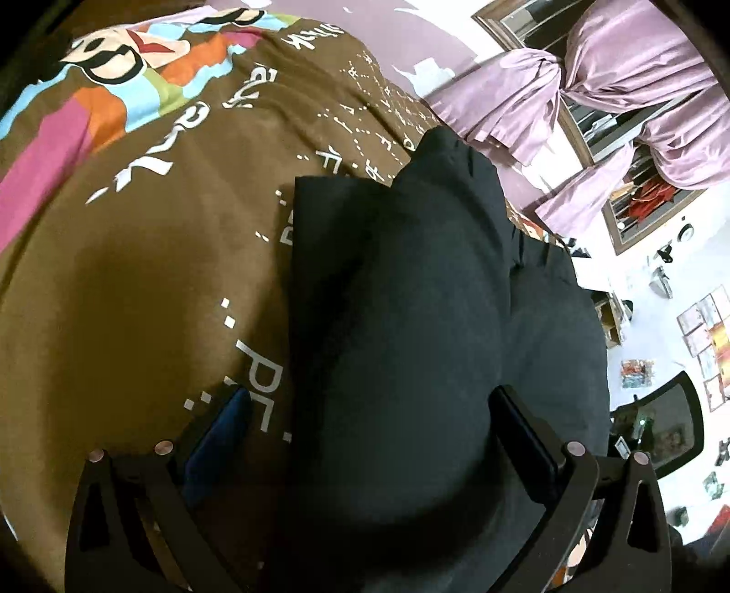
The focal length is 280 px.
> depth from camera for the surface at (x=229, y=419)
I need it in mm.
About 85mm.
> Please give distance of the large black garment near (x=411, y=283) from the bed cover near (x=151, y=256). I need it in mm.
About 123mm.
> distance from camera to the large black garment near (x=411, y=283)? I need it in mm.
About 108mm.
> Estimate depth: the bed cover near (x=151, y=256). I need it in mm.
About 106mm.
